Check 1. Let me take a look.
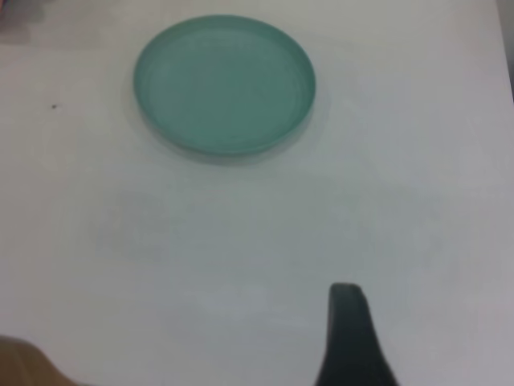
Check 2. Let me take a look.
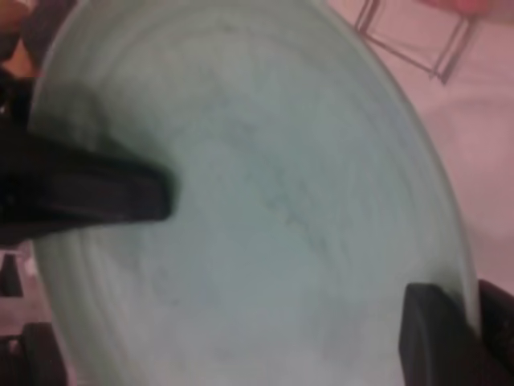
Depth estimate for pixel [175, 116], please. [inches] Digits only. 7.0
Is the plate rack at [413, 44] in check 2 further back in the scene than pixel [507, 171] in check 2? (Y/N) Y
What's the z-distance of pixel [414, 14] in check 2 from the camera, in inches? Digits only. 13.3
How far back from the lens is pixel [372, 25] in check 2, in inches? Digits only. 14.5
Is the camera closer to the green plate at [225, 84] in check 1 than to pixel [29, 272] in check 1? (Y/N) N
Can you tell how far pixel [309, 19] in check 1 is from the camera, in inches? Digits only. 25.2
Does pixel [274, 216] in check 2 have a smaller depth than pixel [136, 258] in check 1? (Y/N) Y
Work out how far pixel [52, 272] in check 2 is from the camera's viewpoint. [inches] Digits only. 8.7
